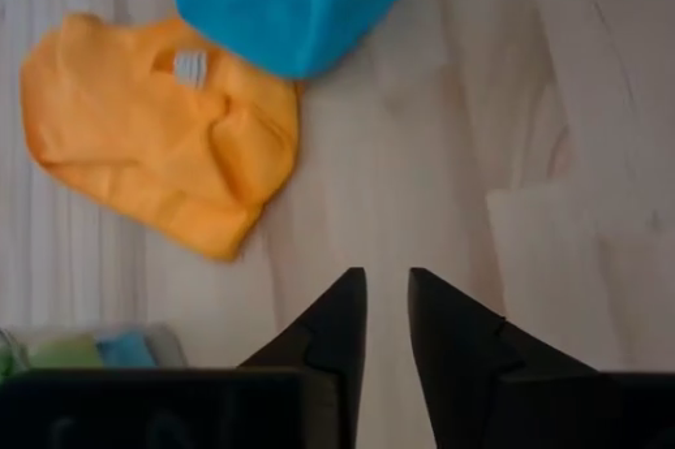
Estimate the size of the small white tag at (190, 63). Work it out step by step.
Physical size ≈ 2.4 cm
Opposite edges: (190, 51), (190, 86)
Size in the image = 86 − 51 = 35 px
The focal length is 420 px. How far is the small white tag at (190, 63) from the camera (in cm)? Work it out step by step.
Depth = focal length × physical size ÷ size in the image = 420 × 2.4 ÷ 35 = 28.8 cm
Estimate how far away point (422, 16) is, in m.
0.26
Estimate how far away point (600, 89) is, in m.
0.21
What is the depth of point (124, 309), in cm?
32.1
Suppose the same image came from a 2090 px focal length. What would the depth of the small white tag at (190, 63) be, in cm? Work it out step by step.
Depth = focal length × physical size ÷ size in the image = 2090 × 2.4 ÷ 35 = 143.3 cm
